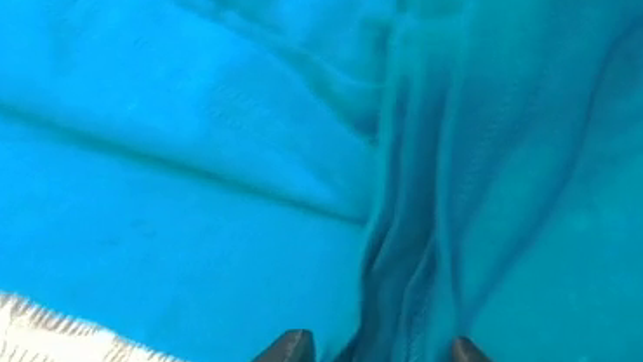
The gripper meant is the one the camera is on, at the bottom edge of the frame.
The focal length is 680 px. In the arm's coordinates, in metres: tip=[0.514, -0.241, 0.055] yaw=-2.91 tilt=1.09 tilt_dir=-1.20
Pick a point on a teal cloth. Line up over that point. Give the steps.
Teal cloth: pixel (595, 110)
Going straight down, the gripper lands at: (398, 354)
Error right in the picture ≈ 0.049 m
Error up in the picture ≈ 0.057 m
Picture right, in the arm's axes = (cos(yaw), sin(yaw)) = (cos(-2.91), sin(-2.91)) = (-0.973, -0.230)
Picture up, in the arm's axes = (-sin(yaw), cos(yaw)) = (0.230, -0.973)
Move = error right · picture right + error up · picture up = 0.049 · (-0.973, -0.230) + 0.057 · (0.230, -0.973) = (-0.035, -0.067) m
Target = tip + move = (0.514, -0.241) + (-0.035, -0.067) = (0.479, -0.308) m
Length of the move = √((-0.035)² + (-0.067)²) = 0.076 m
Lined up already (within 0.02 m)? 0.076 ≥ 0.02, so no
